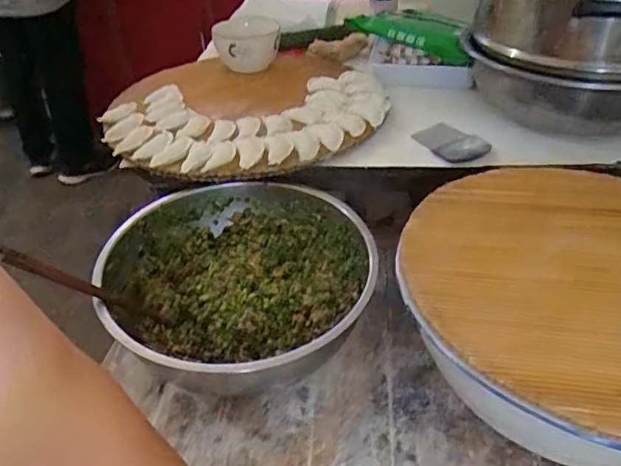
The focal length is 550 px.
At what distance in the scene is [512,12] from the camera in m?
0.72

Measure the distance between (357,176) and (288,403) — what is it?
1.050 ft

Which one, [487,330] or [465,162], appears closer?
[487,330]

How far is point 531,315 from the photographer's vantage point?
0.47 m

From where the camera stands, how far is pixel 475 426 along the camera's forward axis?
54.4cm

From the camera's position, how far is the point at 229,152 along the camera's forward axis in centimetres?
73.1

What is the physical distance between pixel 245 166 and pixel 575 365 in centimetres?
44.4

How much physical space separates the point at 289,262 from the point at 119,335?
0.23 m

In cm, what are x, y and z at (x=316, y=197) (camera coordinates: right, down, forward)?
(0.8, -4.6, 71.3)

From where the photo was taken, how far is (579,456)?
45.9 cm

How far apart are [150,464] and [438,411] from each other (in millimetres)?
327

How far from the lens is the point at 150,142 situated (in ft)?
2.47

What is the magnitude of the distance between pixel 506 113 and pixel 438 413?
1.460 ft

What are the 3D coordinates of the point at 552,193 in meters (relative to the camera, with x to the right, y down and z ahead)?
(0.274, -0.045, 0.621)

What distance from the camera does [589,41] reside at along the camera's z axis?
0.64 metres

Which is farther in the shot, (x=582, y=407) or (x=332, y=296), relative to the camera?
(x=332, y=296)

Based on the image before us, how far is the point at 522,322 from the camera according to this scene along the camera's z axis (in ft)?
1.54

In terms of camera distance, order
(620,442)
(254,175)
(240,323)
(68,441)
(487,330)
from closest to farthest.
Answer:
(68,441)
(620,442)
(487,330)
(240,323)
(254,175)

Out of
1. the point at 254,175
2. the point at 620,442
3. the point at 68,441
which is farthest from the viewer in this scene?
the point at 254,175

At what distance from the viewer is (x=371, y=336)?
0.66 m

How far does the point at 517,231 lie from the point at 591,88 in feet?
0.83

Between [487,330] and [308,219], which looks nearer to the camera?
[487,330]

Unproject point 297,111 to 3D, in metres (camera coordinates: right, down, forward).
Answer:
(-0.019, -0.179, 0.808)
